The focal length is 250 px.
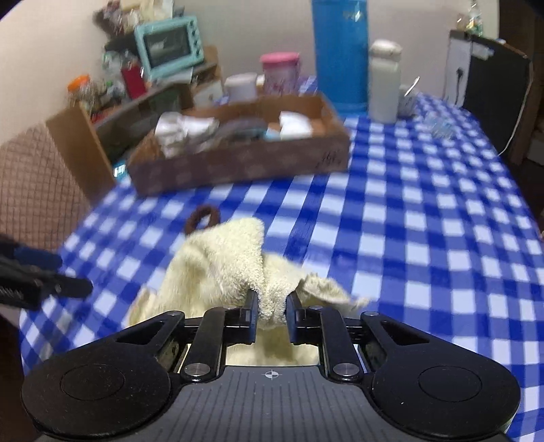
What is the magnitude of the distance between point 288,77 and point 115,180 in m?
0.701

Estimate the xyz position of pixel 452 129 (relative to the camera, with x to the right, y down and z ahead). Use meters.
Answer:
(0.390, -0.228, 0.410)

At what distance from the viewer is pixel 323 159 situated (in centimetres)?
34.3

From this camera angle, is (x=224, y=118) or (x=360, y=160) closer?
(x=360, y=160)

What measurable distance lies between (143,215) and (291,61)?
458 millimetres

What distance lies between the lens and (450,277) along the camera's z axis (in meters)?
0.224

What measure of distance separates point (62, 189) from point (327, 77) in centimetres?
96.6

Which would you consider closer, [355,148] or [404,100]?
[355,148]

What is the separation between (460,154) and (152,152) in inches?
23.48

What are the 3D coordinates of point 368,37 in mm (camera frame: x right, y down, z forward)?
(205, -419, 388)

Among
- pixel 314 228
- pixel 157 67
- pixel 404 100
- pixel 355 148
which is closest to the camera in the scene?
pixel 314 228

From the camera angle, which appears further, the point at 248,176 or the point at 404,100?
the point at 404,100

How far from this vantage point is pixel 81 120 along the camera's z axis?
1.986ft

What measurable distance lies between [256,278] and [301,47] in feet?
4.279

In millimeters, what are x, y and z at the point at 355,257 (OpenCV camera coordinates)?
(90, 23, 261)

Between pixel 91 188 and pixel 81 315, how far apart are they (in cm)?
84.9

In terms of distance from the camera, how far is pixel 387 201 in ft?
1.029

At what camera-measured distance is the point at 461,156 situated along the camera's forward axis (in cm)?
37.9

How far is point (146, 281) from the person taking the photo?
0.268 metres

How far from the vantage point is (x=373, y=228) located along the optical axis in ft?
0.932

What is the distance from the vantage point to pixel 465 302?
0.201 meters

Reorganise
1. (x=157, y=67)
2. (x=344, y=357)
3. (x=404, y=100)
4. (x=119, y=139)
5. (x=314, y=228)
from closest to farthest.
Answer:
(x=344, y=357) → (x=314, y=228) → (x=404, y=100) → (x=157, y=67) → (x=119, y=139)

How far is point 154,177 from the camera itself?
0.352 metres
